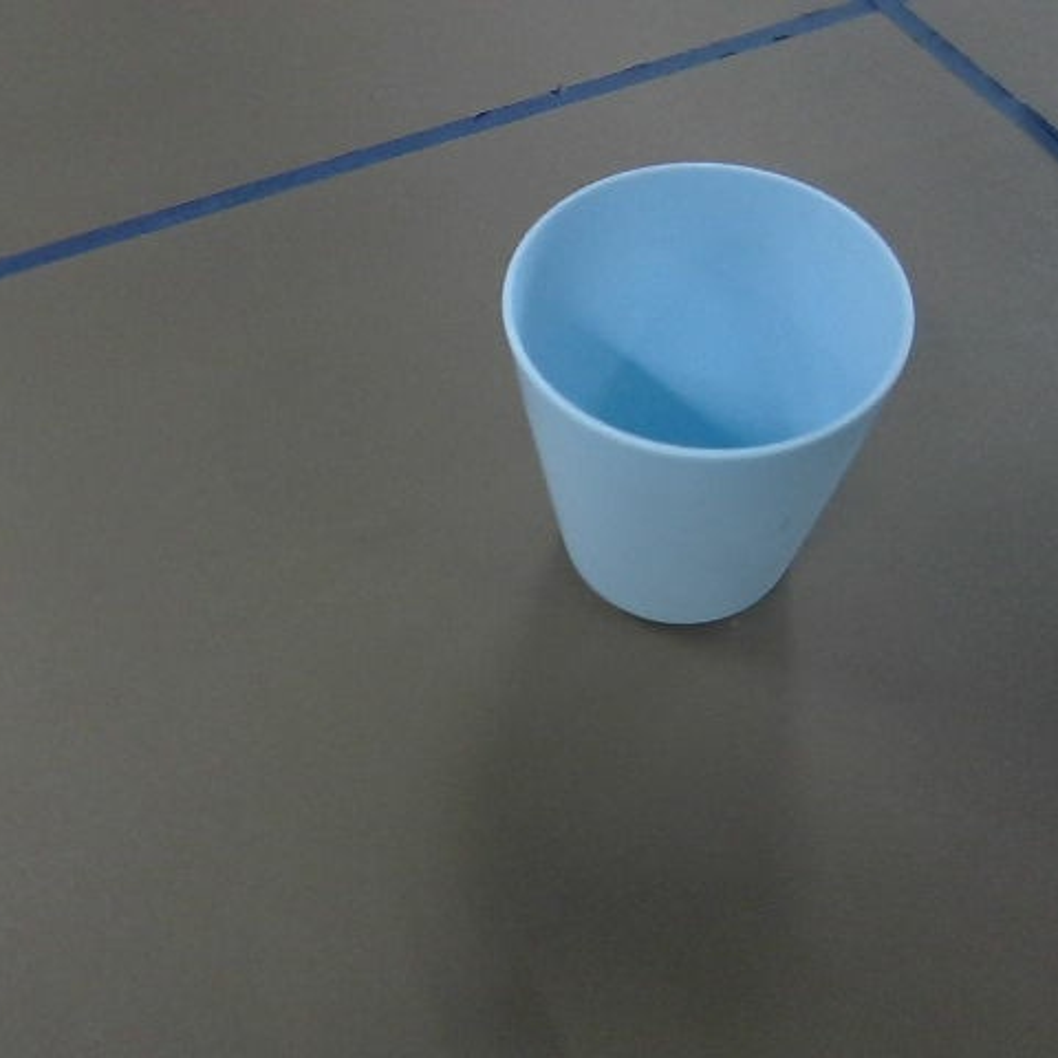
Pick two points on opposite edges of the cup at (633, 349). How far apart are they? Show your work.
Actual span: about 7.5 cm
Edges: (507, 277), (844, 470)
Span in pixels = sqrt((844 - 507)^2 + (470 - 277)^2) = 388 px
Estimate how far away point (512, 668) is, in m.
0.246
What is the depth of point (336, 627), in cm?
25.5
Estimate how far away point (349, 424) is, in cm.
28.9
